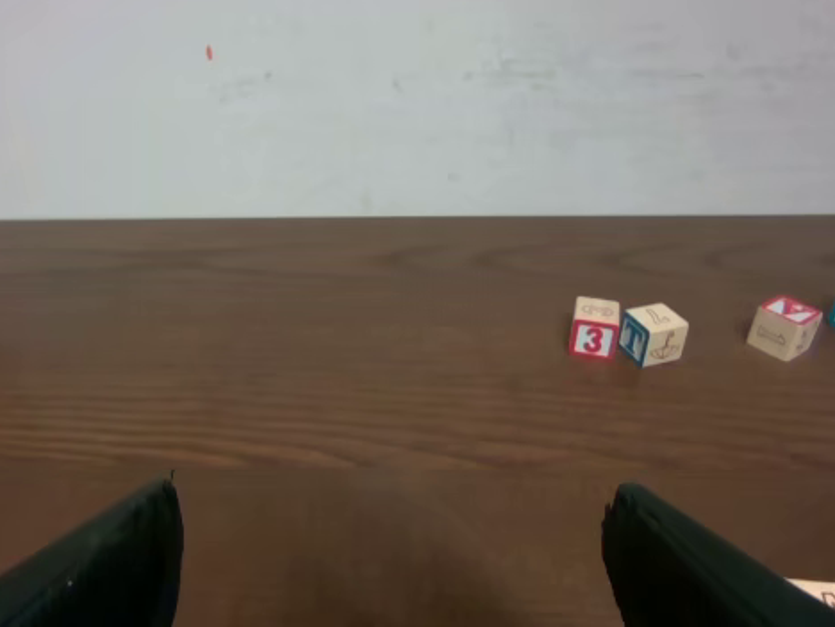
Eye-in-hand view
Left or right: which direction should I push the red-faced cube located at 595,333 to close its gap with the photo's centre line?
Left.

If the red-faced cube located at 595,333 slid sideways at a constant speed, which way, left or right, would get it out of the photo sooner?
Right.

